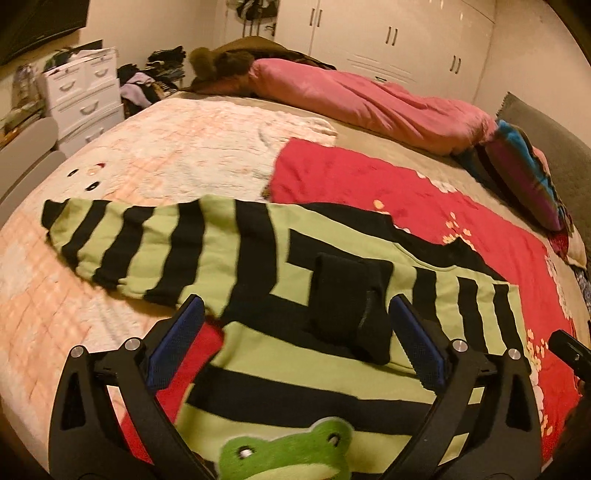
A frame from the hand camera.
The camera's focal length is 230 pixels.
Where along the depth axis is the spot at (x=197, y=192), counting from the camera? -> Close to 31.6 cm.
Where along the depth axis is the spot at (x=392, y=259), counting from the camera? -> Close to 27.1 cm.
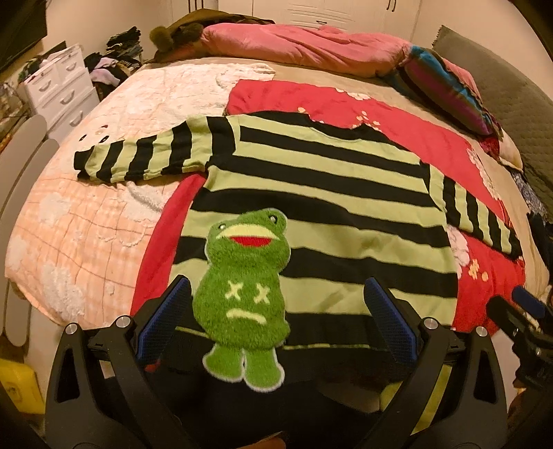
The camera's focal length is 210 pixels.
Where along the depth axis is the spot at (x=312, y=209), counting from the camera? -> Close to 29.6 cm.
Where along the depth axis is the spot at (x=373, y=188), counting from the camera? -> Close to 34.1 cm.
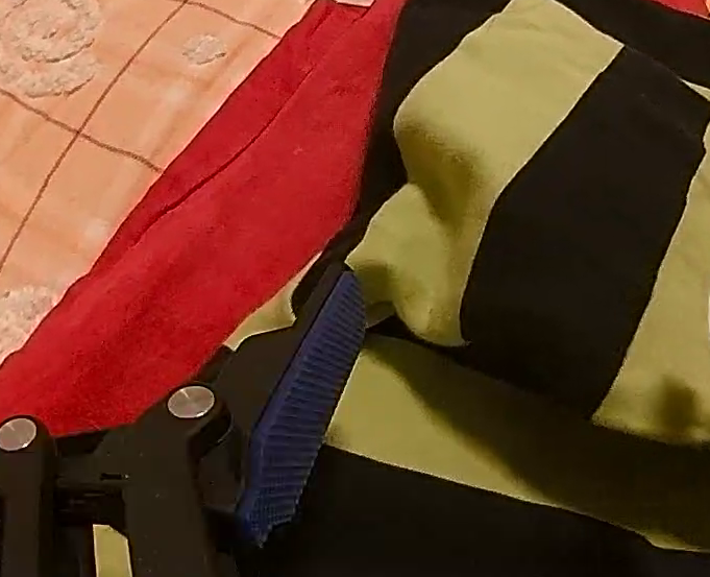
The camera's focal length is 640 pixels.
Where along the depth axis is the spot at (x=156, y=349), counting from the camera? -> Close to 16.4 cm.
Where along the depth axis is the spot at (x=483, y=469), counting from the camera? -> Close to 15.3 cm.
